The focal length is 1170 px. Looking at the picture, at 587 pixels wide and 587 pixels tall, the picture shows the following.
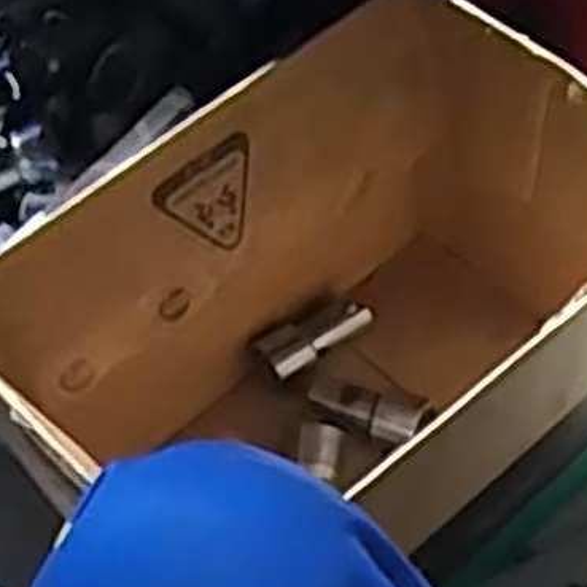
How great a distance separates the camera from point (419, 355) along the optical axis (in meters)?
0.873

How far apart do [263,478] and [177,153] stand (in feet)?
1.216

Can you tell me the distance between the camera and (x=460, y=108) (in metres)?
0.782

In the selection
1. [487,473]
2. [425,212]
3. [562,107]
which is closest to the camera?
[487,473]

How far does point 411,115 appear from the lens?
800mm

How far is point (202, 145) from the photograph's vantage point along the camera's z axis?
0.707 m

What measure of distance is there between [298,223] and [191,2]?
184 millimetres

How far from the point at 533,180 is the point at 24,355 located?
34.3 cm

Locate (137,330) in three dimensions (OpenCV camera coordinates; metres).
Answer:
(-0.098, 0.024, 0.752)

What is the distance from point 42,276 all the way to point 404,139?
0.920ft

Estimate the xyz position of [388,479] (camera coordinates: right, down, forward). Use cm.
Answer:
(4.7, 9.2, 57.4)

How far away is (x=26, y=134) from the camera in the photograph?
30.77 inches

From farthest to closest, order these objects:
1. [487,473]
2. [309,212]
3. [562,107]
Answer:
[309,212], [562,107], [487,473]

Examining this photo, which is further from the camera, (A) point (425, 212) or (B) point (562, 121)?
(A) point (425, 212)

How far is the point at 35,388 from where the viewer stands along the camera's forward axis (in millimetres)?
706

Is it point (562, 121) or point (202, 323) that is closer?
point (562, 121)

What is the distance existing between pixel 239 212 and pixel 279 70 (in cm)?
9.2

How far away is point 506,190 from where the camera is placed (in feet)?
2.635

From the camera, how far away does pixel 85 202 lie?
0.672 metres

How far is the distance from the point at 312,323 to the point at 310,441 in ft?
0.313

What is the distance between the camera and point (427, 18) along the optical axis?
0.737 m

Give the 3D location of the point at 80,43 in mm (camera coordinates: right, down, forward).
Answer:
(-146, -172, 845)

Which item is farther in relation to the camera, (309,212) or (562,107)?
(309,212)
